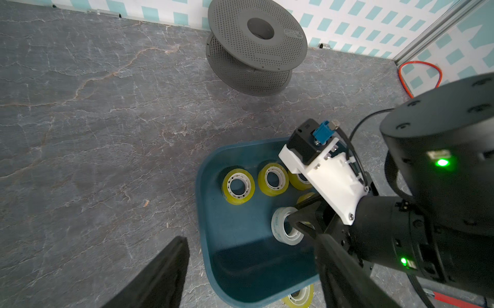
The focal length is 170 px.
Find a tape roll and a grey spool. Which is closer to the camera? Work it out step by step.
Tape roll: pixel (239, 173), depth ≈ 26.3 cm
Grey spool: pixel (256, 82), depth ≈ 36.1 cm
Comparison: 26.3 < 36.1
Answer: tape roll
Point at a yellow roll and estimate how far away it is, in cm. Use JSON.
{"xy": [275, 168], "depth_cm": 28.5}
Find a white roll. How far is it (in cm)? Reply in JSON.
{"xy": [292, 239], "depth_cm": 24.2}
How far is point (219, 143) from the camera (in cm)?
29.2
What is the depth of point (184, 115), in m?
0.293
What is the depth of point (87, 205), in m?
0.213
